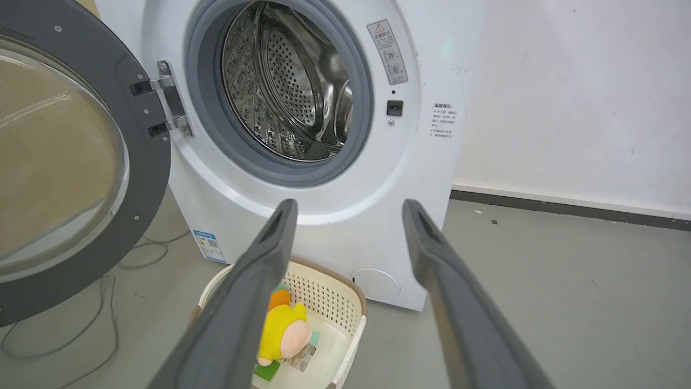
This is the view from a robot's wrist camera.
is the door near (64, 152) closer than 30 centimeters to the camera
=> no
How long would a straight line from the white wall near (582, 96) to the point at (264, 132) be?
=> 88.1 centimeters
Can you estimate how far the point at (71, 359) is from the door near (64, 152)?
=> 51.8 centimeters
Range to the white wall near (582, 96)?
=> 68.8 centimeters
Find the depth of the point at (473, 255).
=> 77.1 centimeters
From the point at (439, 80), how far is the point at (473, 255)?
=> 60.4 centimeters
Please tell me the depth of the point at (280, 366) as seen from the camera.
=> 52.6 centimeters
